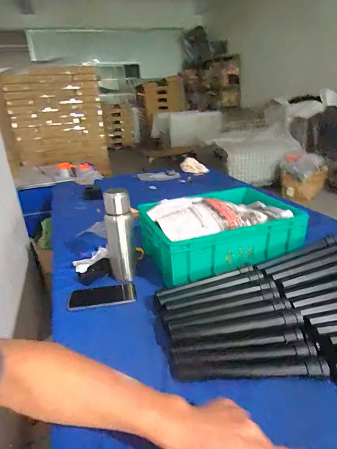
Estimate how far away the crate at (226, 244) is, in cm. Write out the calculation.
Edge pixels: (142, 246), (308, 216)
Real size across the line of sight ≈ 48.4 cm
Size in pixels = √((308 - 142)² + (246 - 216)²) = 169 px
Focal length ≈ 300 px
Depth = focal length · real size / size in pixels = 300 · 48.4 / 169 = 85.9 cm
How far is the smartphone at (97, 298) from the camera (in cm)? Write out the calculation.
Edge pixels: (68, 301), (136, 291)
Real size across the line of sight ≈ 17.0 cm
Size in pixels = √((136 - 68)² + (301 - 291)²) = 69 px
Depth = focal length · real size / size in pixels = 300 · 17.0 / 69 = 73.9 cm
